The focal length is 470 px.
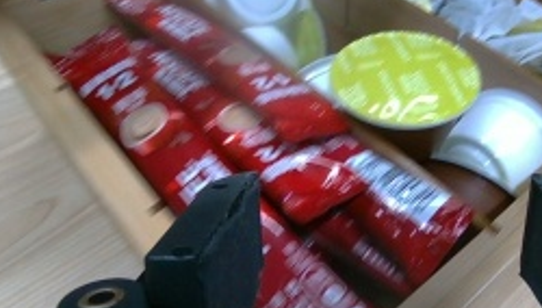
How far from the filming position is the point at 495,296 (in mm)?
148

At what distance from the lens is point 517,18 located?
0.195m

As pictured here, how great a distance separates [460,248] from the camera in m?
0.131

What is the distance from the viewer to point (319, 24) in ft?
0.747

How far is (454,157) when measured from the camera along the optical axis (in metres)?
0.169

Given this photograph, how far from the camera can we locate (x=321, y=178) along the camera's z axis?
0.139m

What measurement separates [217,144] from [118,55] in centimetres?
5.9

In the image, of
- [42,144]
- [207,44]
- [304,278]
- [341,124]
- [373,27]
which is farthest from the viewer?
[42,144]

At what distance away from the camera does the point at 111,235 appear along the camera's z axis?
0.230 m

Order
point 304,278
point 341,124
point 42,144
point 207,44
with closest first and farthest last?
point 304,278
point 341,124
point 207,44
point 42,144

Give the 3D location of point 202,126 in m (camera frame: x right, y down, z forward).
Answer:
(-0.022, -0.009, 0.165)

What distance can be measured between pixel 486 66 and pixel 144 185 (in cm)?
14.0

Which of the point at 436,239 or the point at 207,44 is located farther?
the point at 207,44

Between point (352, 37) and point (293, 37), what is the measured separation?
0.031 meters

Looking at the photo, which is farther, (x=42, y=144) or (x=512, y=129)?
(x=42, y=144)

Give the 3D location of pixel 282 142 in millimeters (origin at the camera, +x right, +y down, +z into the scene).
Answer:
(4, -4, 155)

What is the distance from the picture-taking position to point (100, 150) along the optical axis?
16.1 cm

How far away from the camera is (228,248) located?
0.072 meters

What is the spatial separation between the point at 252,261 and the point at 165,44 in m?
0.143

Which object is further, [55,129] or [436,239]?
[55,129]

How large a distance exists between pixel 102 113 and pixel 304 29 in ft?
0.362

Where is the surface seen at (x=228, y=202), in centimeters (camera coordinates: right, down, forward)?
(-0.7, 0.8, 7.8)

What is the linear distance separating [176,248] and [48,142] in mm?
233
